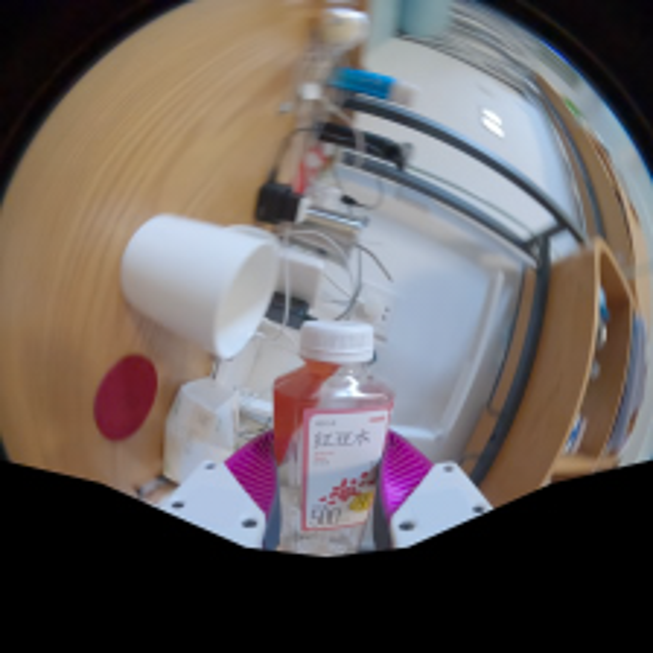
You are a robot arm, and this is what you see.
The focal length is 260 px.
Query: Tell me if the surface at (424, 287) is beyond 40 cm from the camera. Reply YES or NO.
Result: YES.
